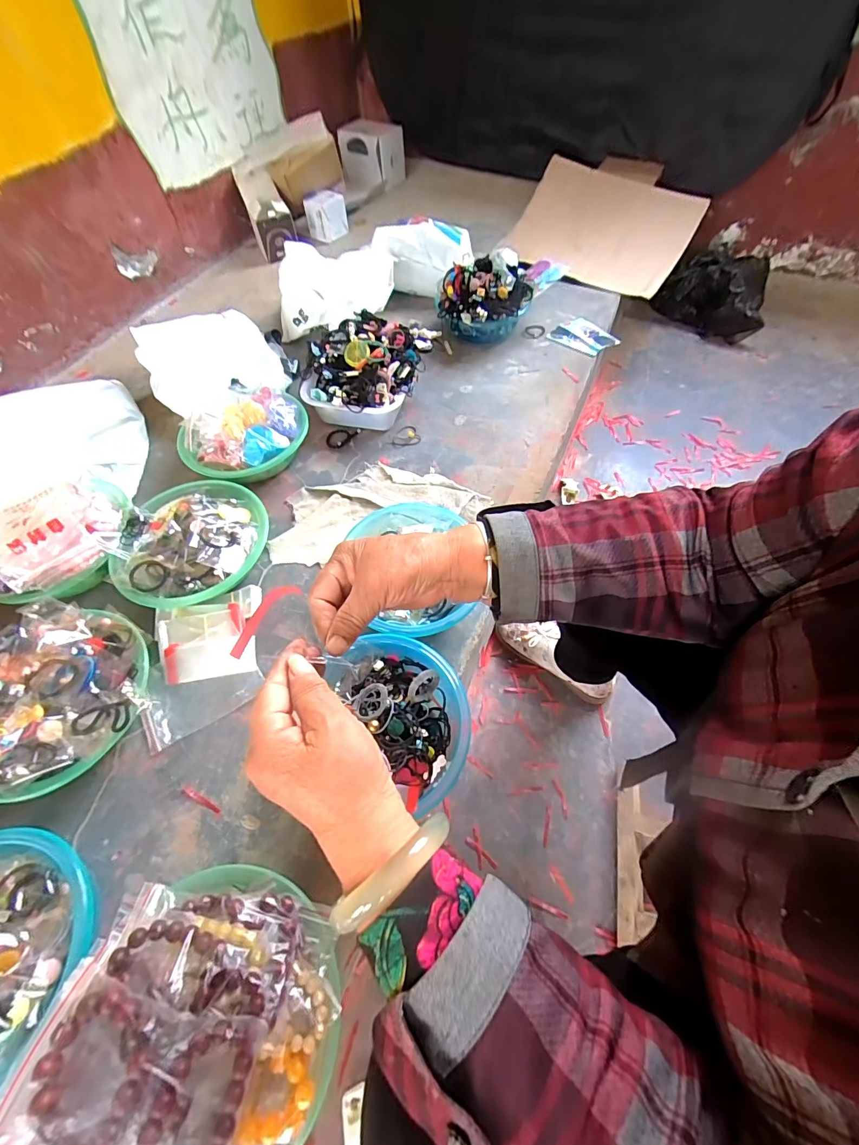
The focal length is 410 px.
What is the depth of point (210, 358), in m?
0.856
